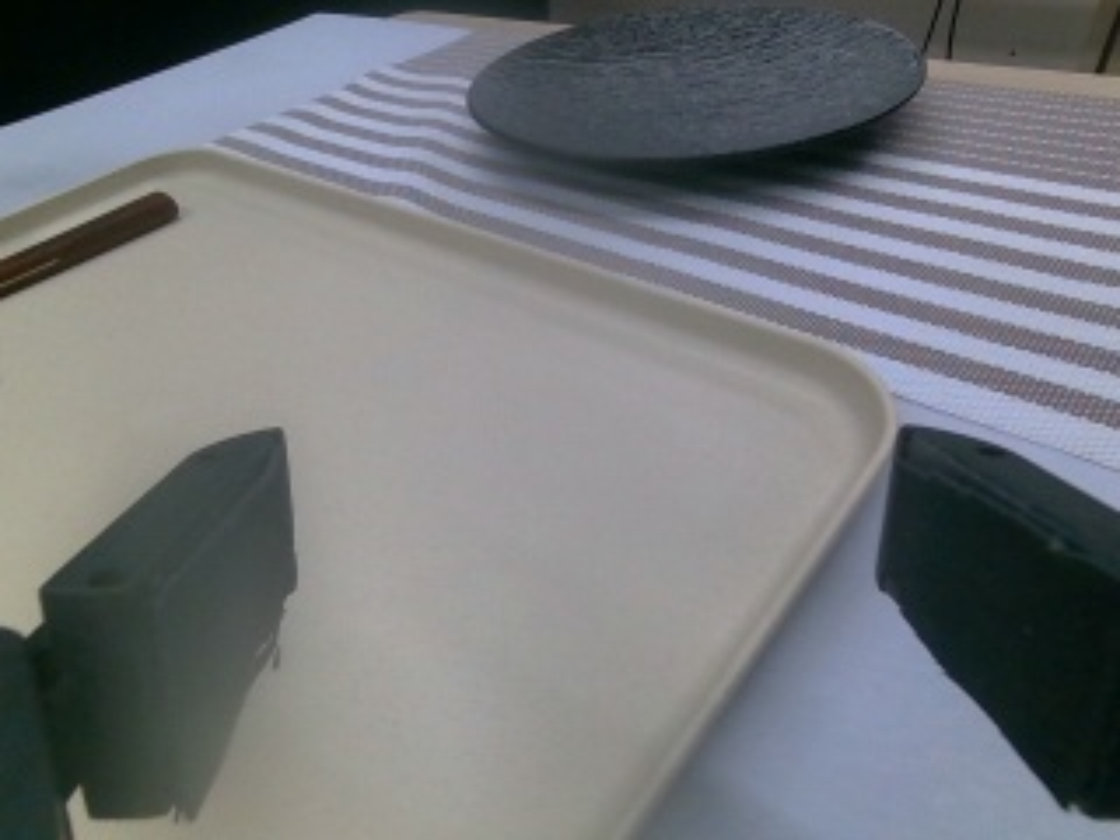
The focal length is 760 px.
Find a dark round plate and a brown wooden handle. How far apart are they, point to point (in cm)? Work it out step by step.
Dark round plate: pixel (680, 85), depth ≈ 38.2 cm
Brown wooden handle: pixel (148, 211), depth ≈ 34.0 cm
Offset across the image ≈ 25.9 cm
Depth offset = 38.2 - 34.0 = 4.2 cm
Distance = √(offset across the image² + depth offset²) = √(25.9² + 4.2²) = 26.2 cm
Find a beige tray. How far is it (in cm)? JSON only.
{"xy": [586, 456], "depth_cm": 19.7}
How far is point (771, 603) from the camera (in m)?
0.153
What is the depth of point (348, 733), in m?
0.148
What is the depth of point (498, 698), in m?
0.149
